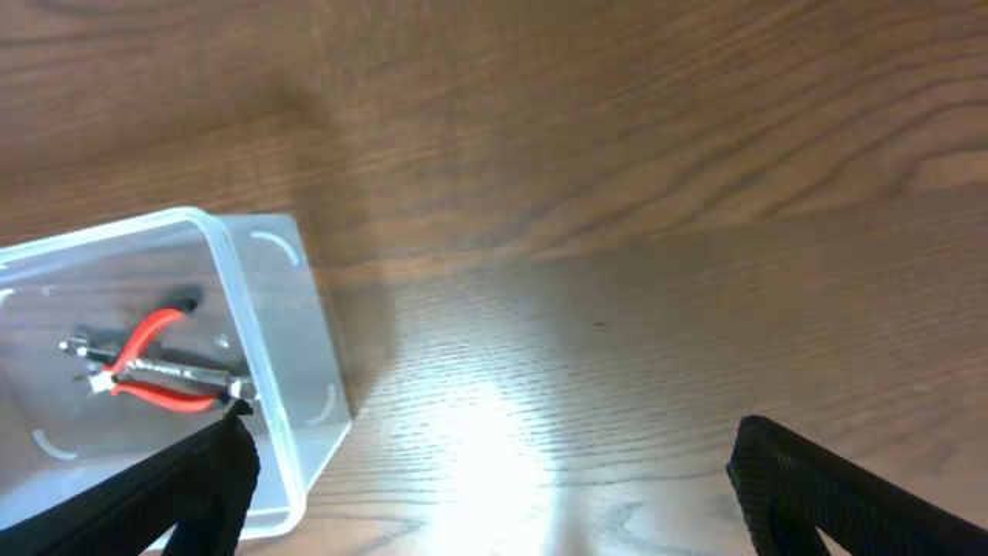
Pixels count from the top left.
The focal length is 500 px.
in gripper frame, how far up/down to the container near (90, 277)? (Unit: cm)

down 8.4 cm

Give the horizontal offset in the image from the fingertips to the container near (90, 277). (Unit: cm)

left 30.1 cm

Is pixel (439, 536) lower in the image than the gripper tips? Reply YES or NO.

YES

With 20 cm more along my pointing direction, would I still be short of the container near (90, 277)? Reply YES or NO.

YES

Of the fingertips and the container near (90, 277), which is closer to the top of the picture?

the container near (90, 277)

